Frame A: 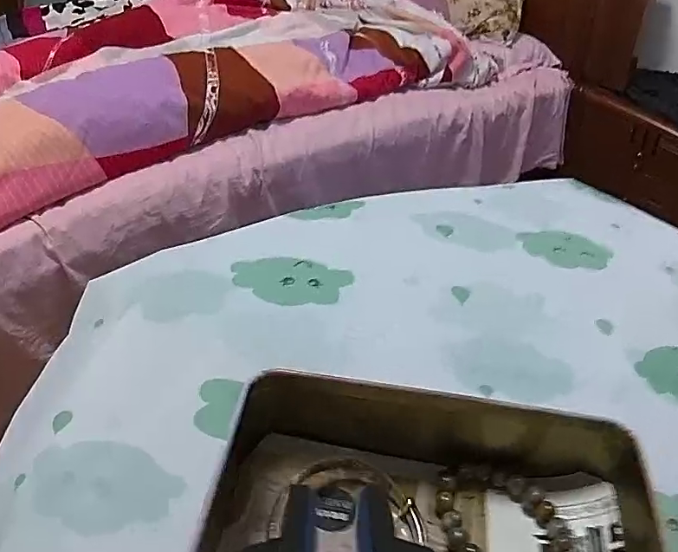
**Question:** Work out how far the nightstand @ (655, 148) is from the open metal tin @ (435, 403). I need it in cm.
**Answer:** about 147.1 cm

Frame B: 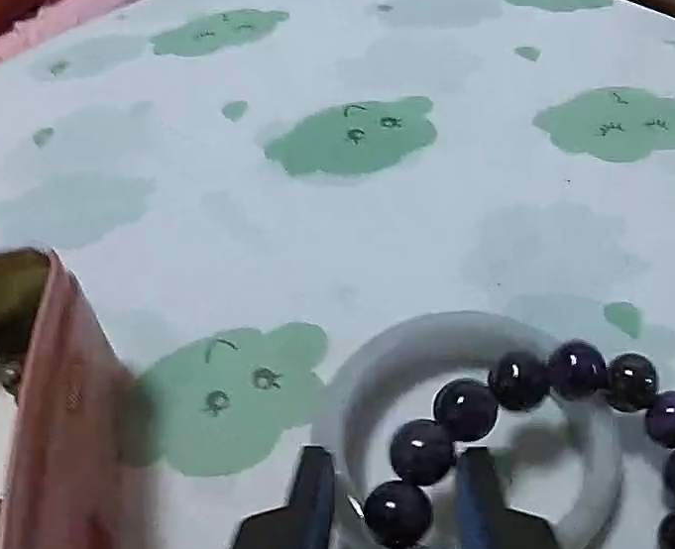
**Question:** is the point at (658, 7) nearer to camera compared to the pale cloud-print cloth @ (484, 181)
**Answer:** no

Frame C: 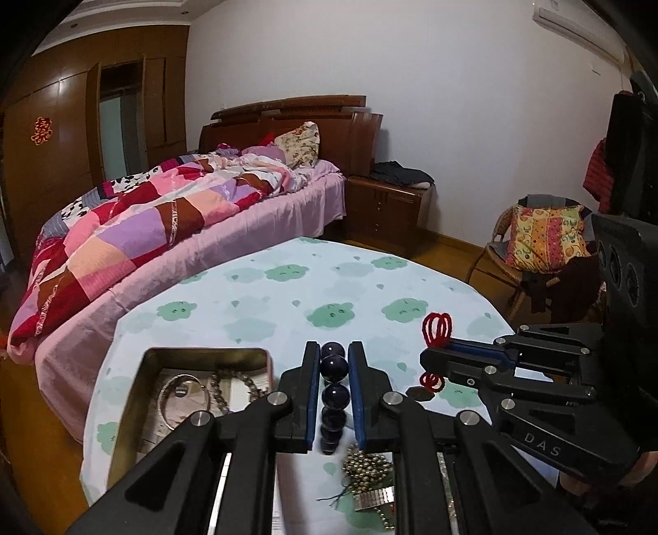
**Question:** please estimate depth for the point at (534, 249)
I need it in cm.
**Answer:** about 80.1 cm

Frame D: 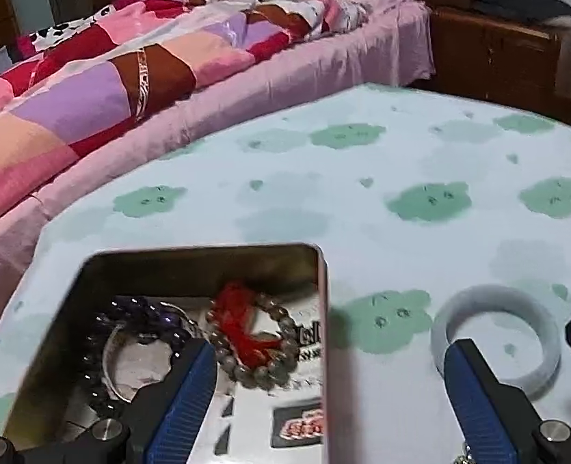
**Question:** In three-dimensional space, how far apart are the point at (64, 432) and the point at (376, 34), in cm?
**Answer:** about 135.8 cm

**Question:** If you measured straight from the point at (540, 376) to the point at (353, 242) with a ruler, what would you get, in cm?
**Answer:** about 14.8 cm

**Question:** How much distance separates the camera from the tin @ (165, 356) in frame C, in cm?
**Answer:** about 22.7 cm

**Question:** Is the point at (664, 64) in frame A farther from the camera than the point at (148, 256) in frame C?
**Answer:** yes

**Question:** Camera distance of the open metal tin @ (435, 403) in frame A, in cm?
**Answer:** about 18.0 cm

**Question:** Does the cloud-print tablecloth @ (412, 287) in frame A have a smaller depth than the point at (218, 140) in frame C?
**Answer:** yes

